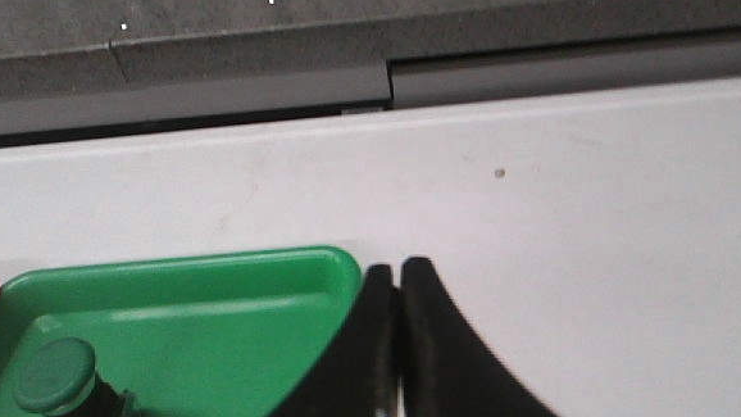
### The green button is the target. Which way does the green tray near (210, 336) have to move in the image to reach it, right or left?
Left

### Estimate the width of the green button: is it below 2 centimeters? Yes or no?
No

